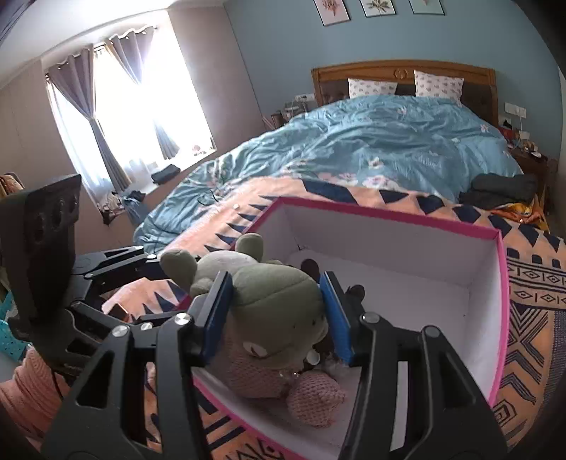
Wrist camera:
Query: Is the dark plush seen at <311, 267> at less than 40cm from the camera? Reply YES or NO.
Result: YES
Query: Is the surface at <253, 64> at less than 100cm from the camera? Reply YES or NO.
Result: NO
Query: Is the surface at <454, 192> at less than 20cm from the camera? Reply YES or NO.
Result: NO
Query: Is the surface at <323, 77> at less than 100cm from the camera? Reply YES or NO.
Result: NO
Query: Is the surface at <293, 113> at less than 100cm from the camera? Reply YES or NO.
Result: NO
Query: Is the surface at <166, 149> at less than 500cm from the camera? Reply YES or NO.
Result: YES
